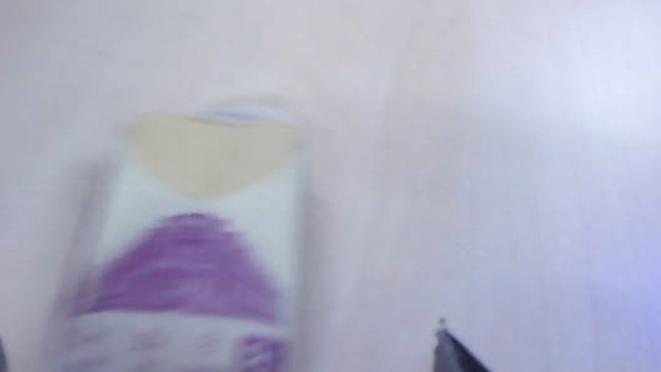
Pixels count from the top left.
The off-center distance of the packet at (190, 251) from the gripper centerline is 1.0 centimetres left.
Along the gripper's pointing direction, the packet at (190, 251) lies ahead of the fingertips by 3.9 centimetres.
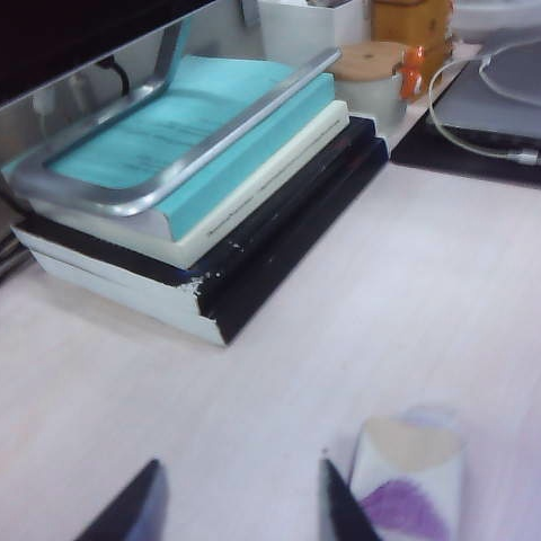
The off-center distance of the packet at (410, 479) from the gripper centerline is 6.7 centimetres right.
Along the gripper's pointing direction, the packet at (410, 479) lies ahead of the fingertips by 10.5 centimetres.
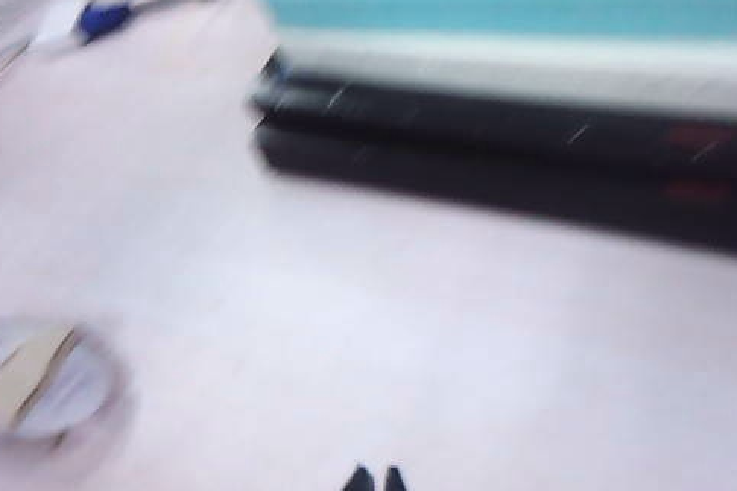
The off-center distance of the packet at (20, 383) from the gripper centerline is 18.0 centimetres left.
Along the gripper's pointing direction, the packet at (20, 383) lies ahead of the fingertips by 15.2 centimetres.
